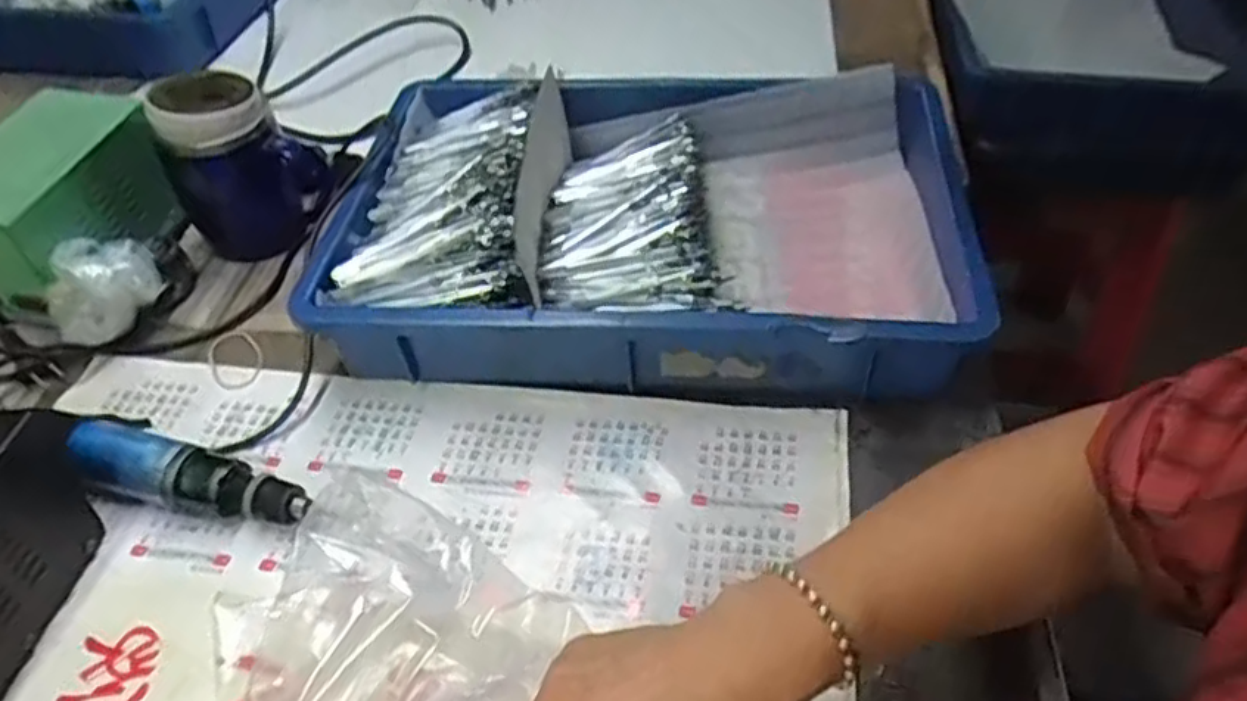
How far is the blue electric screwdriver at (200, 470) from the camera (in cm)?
52.1
